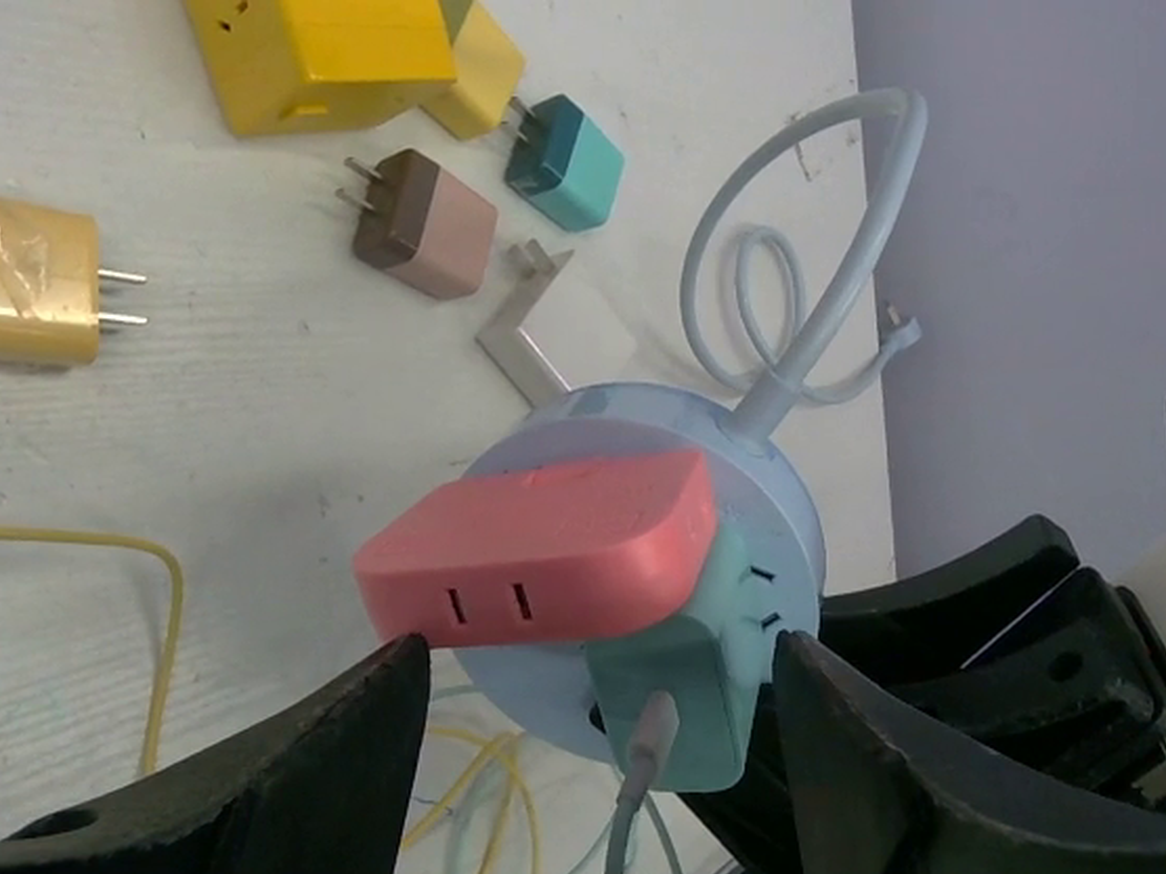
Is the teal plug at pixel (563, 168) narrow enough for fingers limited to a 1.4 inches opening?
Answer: no
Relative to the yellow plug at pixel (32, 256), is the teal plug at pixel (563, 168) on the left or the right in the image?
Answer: right
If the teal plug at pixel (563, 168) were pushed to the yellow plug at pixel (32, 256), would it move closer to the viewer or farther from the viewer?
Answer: closer
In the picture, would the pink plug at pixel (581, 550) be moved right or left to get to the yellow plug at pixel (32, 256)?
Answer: left
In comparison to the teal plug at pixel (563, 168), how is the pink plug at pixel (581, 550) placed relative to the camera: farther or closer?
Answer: closer
